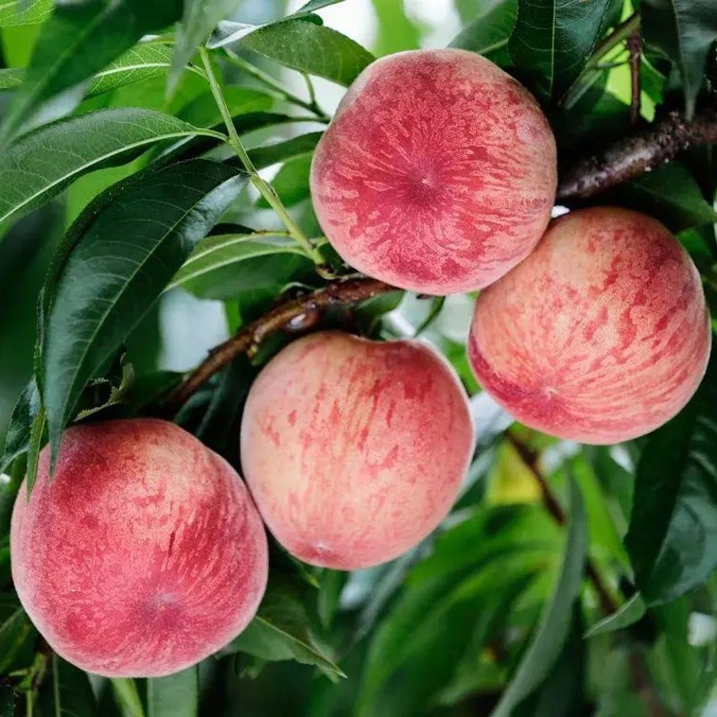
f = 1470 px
[request] Work out how far the tree branch at (274, 324) is from the camera's viewpoint.
[reply] The image puts the tree branch at (274, 324) at a depth of 48.0 centimeters.
[request] Tell me: the surface at (202, 462) or the green leaf at (125, 272), which is nearer the camera?
[reply] Of the surface at (202, 462) and the green leaf at (125, 272), nearest the camera position is the green leaf at (125, 272).
[request] Does the gap between the lens and the ripe peach at (138, 550) exceed 20 centimeters? True or false?
[reply] True.
[request] Using depth, how far is the cluster of peach at (361, 400) from the tree branch at (274, 324)?
[reply] Straight-line distance, the cluster of peach at (361, 400) to the tree branch at (274, 324): 4.1 centimeters.
[request] Compute the depth of the cluster of peach at (361, 400) in camera coordinates.
[reply] The distance from the camera to the cluster of peach at (361, 400) is 46.2 centimeters.
[request] please estimate depth for the surface at (591, 30)
[reply] The surface at (591, 30) lies at roughly 41.7 centimeters from the camera.
[request] Guess how far the surface at (140, 516) is from the lens.
[reply] The distance between the lens and the surface at (140, 516) is 42.7 centimeters.
[request] Compute the norm of the vector from the ripe peach at (138, 550) to the surface at (202, 462).
[reply] Taking depth into account, the ripe peach at (138, 550) and the surface at (202, 462) are 3.8 centimeters apart.
